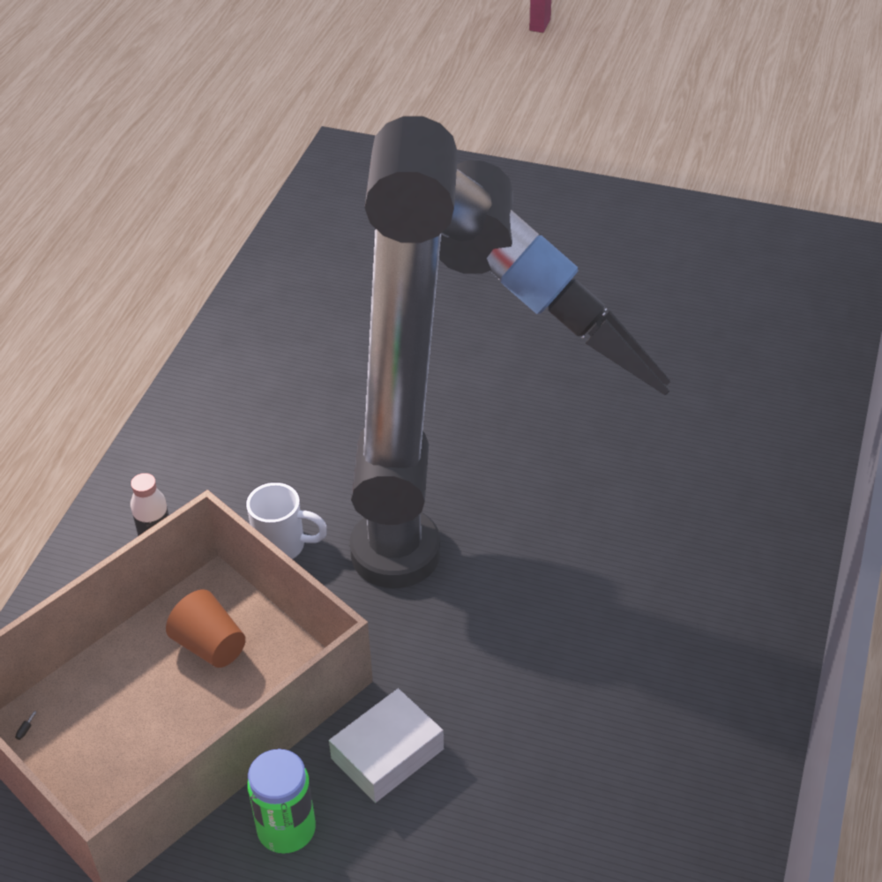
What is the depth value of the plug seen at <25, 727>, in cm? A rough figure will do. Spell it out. One hundred seventy-eight centimetres.
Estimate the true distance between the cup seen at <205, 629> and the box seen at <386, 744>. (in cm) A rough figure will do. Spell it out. Twenty-seven centimetres.
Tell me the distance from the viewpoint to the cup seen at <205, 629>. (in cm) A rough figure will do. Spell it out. One hundred eighty centimetres.
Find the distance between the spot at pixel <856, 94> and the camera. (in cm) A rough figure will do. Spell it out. Three hundred eighty-two centimetres.
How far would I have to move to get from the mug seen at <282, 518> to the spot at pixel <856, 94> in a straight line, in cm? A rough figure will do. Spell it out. Two hundred fifty centimetres.
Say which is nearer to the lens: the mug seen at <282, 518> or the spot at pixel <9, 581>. The mug seen at <282, 518>.
